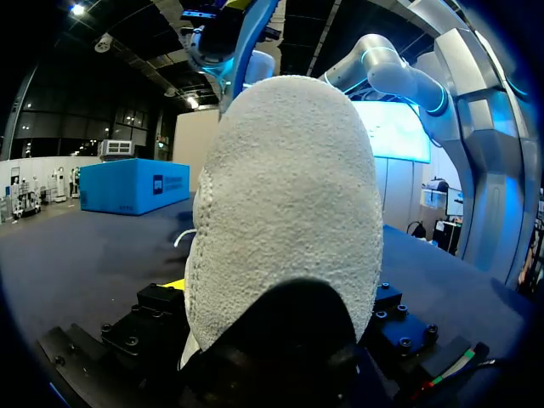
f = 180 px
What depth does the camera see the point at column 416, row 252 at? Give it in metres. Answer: 0.223
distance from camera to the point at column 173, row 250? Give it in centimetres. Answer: 21.2
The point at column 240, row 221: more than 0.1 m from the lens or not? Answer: no
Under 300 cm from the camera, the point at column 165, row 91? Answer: no
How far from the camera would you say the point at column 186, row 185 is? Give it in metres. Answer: 0.671
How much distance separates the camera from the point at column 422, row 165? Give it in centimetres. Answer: 211.6
